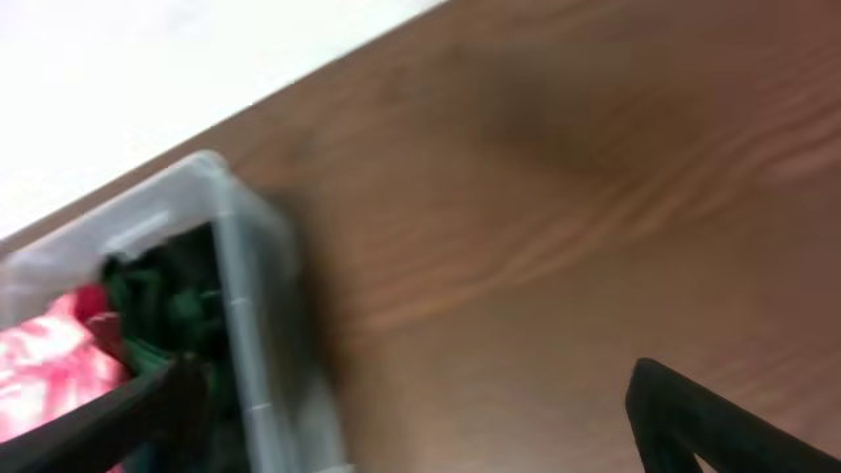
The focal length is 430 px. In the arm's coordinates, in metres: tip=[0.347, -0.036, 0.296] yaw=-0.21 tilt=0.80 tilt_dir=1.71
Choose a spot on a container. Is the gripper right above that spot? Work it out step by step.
Container: at (191, 195)
Spot straight below the gripper: (534, 378)
Offset right in the image ~ -0.288 m
Offset up in the image ~ 0.162 m
Image right, in the arm's axes = (cos(yaw), sin(yaw)) = (cos(-0.21), sin(-0.21)) = (0.978, -0.208)
Image up, in the arm's axes = (-sin(yaw), cos(yaw)) = (0.208, 0.978)
Move = offset right * image right + offset up * image up = -0.288 * (0.978, -0.208) + 0.162 * (0.208, 0.978) = (-0.248, 0.218) m
New position = tip + move = (0.347, -0.036) + (-0.248, 0.218) = (0.099, 0.182) m
Length of the move = sqrt((-0.248)**2 + 0.218**2) = 0.330 m
Lined up (within 0.02 m)? 0.330 >= 0.02, so no
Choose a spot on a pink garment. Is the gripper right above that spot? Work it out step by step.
Pink garment: at (59, 372)
Spot straight below the gripper: (534, 378)
Offset right in the image ~ -0.312 m
Offset up in the image ~ 0.002 m
Image right, in the arm's axes = (cos(yaw), sin(yaw)) = (cos(-0.21), sin(-0.21)) = (0.978, -0.208)
Image up, in the arm's axes = (-sin(yaw), cos(yaw)) = (0.208, 0.978)
Move = offset right * image right + offset up * image up = -0.312 * (0.978, -0.208) + 0.002 * (0.208, 0.978) = (-0.305, 0.067) m
New position = tip + move = (0.347, -0.036) + (-0.305, 0.067) = (0.042, 0.031) m
Length of the move = sqrt((-0.305)**2 + 0.067**2) = 0.312 m
Lined up (within 0.02 m)? 0.312 >= 0.02, so no
